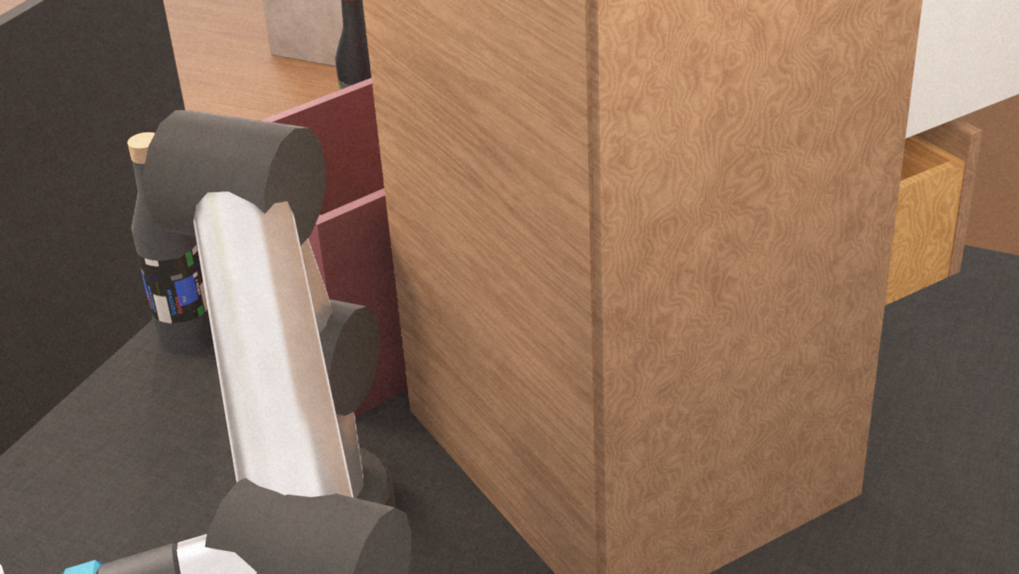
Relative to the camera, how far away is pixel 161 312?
141.7cm

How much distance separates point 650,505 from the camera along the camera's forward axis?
42.46 inches

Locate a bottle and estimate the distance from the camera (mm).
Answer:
(169, 272), 1387 mm

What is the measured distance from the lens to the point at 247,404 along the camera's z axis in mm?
874

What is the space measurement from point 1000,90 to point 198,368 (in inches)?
31.36

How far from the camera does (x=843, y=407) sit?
3.786ft

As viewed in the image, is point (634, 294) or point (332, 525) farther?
point (634, 294)

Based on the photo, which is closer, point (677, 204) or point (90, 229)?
point (677, 204)

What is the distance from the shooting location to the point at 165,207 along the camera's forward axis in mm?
978

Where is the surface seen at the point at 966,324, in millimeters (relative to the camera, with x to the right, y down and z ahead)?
(456, 37, 1421)

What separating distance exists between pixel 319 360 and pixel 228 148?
0.163 m

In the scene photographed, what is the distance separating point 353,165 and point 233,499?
67.6cm

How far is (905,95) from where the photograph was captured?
100.8 centimetres

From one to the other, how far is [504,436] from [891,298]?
0.336 metres

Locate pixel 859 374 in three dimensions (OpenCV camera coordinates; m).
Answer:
(0.281, 0.070, 1.143)

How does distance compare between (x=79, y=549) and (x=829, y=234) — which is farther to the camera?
(x=79, y=549)

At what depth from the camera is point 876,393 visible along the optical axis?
134.0 centimetres

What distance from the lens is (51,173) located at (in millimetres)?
1746
